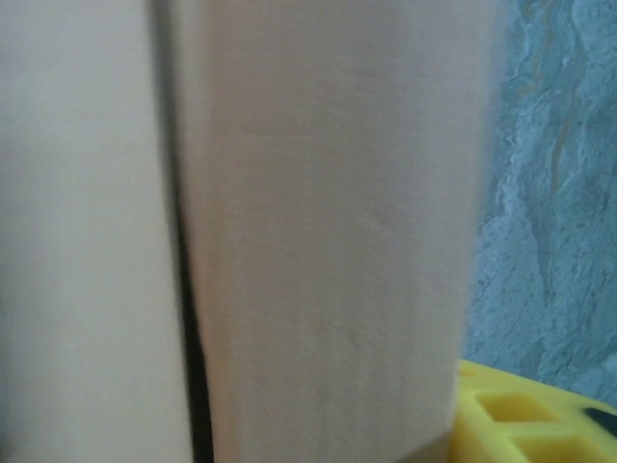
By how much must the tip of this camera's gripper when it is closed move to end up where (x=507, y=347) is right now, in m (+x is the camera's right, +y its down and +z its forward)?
(0.083, 0.015, 0.070)

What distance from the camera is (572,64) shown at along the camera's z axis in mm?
135

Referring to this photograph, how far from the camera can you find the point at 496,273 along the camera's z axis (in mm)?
155

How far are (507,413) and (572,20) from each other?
137mm

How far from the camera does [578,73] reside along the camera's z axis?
13.5 centimetres

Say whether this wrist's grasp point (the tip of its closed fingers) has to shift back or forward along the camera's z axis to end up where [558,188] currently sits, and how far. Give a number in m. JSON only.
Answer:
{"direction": "forward", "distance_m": 0.053}

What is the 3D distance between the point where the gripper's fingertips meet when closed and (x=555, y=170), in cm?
12.0

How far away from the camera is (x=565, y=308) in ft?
0.51

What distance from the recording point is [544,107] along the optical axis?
139 millimetres

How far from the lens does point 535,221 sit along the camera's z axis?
0.15m

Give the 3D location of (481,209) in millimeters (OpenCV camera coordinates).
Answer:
(67, -9, 150)

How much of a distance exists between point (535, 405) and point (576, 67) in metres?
0.13

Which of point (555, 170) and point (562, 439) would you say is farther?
point (555, 170)

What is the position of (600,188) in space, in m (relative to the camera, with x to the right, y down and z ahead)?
(0.111, -0.017, 0.144)

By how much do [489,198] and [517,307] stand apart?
0.05 metres

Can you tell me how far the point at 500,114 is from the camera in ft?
0.46

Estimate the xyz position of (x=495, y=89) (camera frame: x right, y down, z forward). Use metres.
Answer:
(0.067, -0.053, 0.139)

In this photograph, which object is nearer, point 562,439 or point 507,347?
point 562,439

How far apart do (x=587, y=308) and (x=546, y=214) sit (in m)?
0.04

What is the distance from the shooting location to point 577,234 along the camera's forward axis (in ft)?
0.49

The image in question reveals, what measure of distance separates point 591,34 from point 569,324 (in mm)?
112

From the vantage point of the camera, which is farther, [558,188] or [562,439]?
[558,188]

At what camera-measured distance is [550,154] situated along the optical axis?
14.3 centimetres

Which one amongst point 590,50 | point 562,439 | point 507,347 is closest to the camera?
point 562,439

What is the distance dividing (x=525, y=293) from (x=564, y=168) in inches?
2.06

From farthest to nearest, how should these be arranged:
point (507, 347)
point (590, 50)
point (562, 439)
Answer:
point (507, 347), point (590, 50), point (562, 439)
